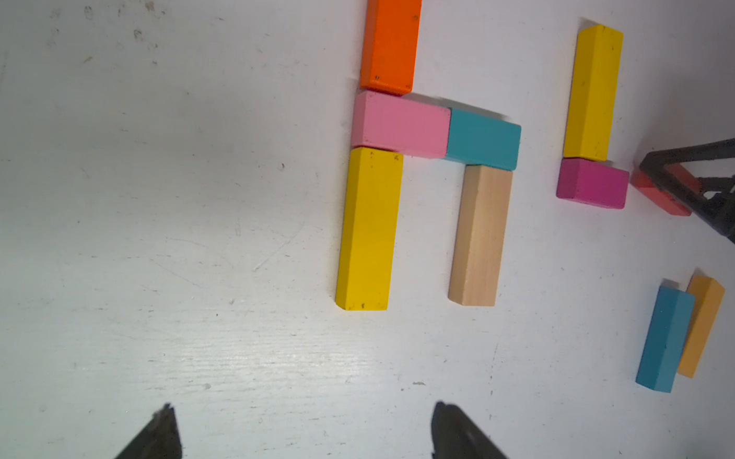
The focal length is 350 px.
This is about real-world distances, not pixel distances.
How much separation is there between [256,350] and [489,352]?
0.176 metres

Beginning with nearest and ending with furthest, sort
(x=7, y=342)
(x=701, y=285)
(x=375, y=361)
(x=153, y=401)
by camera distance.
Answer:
(x=7, y=342) < (x=153, y=401) < (x=375, y=361) < (x=701, y=285)

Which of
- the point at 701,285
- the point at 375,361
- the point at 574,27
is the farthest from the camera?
the point at 701,285

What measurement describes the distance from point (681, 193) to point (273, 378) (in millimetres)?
339

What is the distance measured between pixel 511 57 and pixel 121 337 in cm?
29.3

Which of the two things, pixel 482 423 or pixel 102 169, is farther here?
pixel 482 423

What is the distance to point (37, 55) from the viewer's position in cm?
13.4

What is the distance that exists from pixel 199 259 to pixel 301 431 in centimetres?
12.0

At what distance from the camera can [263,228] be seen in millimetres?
191

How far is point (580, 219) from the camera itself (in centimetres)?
31.3

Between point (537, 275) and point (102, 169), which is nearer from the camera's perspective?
point (102, 169)

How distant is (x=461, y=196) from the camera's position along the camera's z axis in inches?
9.99

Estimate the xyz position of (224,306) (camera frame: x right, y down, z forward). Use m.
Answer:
(-0.080, 0.040, 0.185)

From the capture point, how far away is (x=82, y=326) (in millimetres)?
154

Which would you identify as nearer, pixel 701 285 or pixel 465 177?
pixel 465 177

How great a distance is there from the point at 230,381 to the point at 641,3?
1.337ft

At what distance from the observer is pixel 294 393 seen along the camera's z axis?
0.692ft

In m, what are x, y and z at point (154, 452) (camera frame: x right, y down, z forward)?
(-0.049, 0.048, 0.074)

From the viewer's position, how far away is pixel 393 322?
23.9 centimetres

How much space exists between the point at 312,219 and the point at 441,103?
0.112m

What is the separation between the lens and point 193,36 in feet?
0.537

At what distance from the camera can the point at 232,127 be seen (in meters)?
0.177

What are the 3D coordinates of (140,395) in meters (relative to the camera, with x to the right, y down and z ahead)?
(-0.120, 0.082, 0.170)
